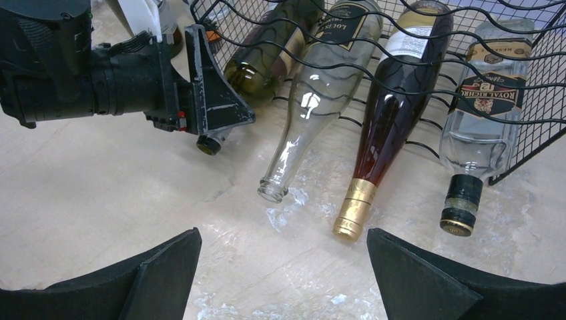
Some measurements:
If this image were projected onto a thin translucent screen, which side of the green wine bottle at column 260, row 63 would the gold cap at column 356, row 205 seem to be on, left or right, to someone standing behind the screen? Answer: left
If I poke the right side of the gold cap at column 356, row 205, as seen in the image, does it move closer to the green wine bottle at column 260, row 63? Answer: yes
